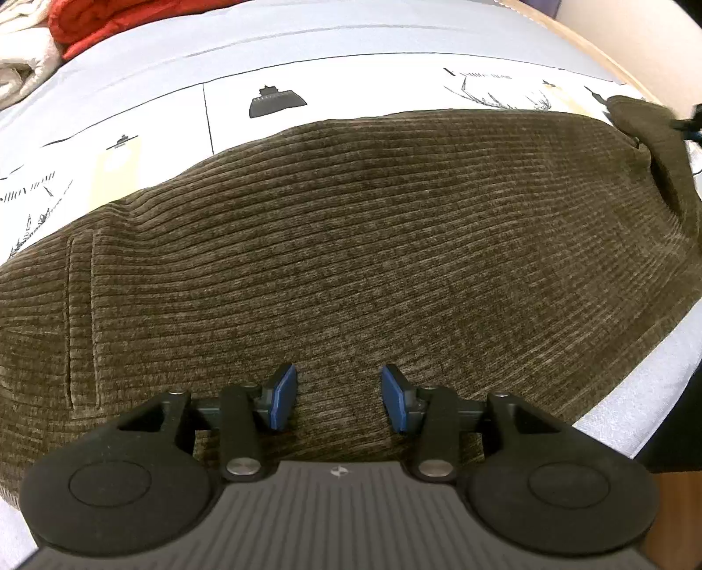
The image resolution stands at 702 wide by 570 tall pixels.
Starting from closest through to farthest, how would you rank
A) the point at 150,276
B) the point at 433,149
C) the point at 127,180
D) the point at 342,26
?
1. the point at 150,276
2. the point at 433,149
3. the point at 127,180
4. the point at 342,26

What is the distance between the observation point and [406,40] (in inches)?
15.43

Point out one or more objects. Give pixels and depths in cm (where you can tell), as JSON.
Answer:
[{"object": "pants", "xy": [351, 245]}, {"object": "white printed sheet", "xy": [373, 83], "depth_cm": 31.0}, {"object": "bed", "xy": [306, 39], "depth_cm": 37.3}, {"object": "cream blanket", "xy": [22, 57]}]

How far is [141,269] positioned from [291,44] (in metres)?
0.41

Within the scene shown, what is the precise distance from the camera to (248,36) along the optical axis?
1.255 feet

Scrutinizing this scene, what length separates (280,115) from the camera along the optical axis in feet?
0.89

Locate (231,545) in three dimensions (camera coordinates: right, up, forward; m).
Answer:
(-0.018, -0.041, 0.040)

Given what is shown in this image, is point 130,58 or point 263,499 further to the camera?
point 130,58

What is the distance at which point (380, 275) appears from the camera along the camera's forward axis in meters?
0.15

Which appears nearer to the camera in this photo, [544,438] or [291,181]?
[544,438]

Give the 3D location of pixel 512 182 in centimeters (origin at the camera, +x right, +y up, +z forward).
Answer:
(10.8, 7.3, 18.2)

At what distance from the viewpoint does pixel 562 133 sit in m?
0.21

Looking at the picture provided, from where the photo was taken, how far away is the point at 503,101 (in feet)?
1.06

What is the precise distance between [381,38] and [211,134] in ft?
1.09

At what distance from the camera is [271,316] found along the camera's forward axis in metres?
0.15

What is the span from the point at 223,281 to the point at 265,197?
47 millimetres

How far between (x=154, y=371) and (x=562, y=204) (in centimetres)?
26.7

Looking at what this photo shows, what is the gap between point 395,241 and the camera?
160 millimetres
